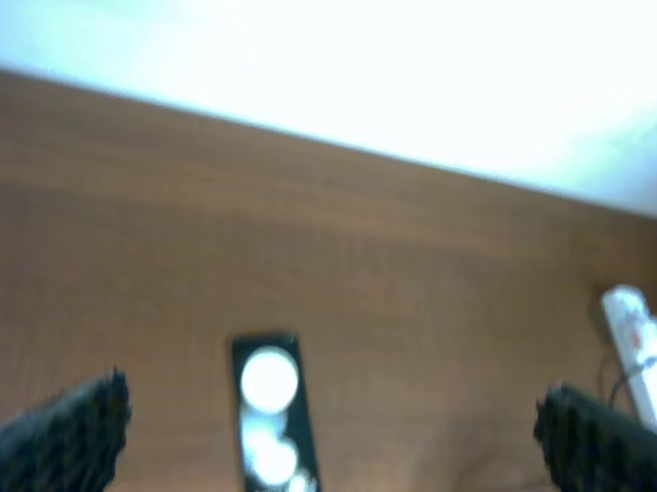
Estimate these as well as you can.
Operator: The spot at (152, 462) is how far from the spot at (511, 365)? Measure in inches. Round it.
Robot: 17 in
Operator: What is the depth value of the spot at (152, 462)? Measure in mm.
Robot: 384 mm
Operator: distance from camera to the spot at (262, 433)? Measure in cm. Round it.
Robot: 42 cm
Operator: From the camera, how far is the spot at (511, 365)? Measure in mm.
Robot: 556 mm
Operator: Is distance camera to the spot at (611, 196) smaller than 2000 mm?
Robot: yes
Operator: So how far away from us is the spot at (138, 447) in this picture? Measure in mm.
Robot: 386 mm
